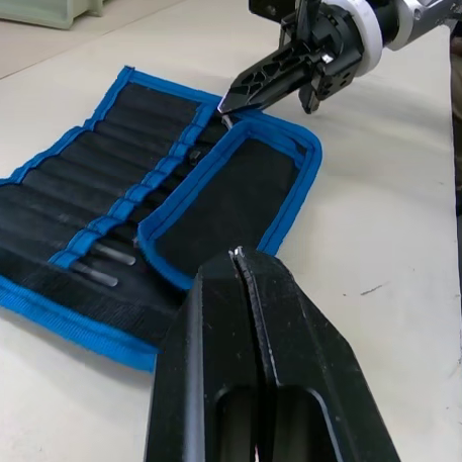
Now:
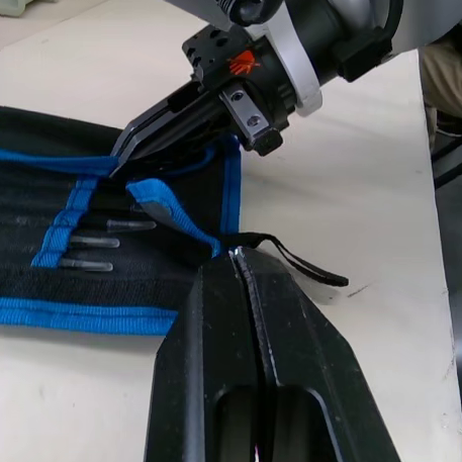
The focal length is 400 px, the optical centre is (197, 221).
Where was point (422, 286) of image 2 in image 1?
[435, 291]
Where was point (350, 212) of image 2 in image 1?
[369, 219]
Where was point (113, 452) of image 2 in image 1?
[136, 413]
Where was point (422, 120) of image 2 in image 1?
[449, 135]
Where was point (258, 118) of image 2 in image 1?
moved
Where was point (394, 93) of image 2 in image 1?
[423, 108]
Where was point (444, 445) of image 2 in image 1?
[444, 435]
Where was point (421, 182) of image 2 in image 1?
[442, 194]
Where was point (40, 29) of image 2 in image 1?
[86, 41]
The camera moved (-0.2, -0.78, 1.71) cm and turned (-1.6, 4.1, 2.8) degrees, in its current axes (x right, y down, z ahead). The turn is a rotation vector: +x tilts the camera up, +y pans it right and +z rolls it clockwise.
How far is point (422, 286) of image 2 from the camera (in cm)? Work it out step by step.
Same point in image 1: (435, 291)
Lens distortion: small
Corrected for the turn = (435, 291) rotated by (1.6, -4.1, -2.8) degrees = (400, 267)
Parallax in x = 400 − 422 = -22 px
Pixels from centre = 400 − 197 = 203 px
Depth = (focal length × move right − pixels from centre × move ahead) ÷ parallax = (400 × (-0.2) − 203 × 1.71) ÷ (-22) = (-80 − 347.13) ÷ (-22) = -427.13 ÷ (-22) = 19.4 cm
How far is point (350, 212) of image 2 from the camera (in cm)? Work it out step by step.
Same point in image 1: (369, 219)
Lens distortion: small
Corrected for the turn = (369, 219) rotated by (1.6, -4.1, -2.8) degrees = (336, 201)
Parallax in x = 336 − 350 = -14 px
Pixels from centre = 336 − 197 = 139 px
Depth = (focal length × move right − pixels from centre × move ahead) ÷ parallax = (400 × (-0.2) − 139 × 1.71) ÷ (-14) = (-80 − 237.69) ÷ (-14) = -317.69 ÷ (-14) = 22.7 cm
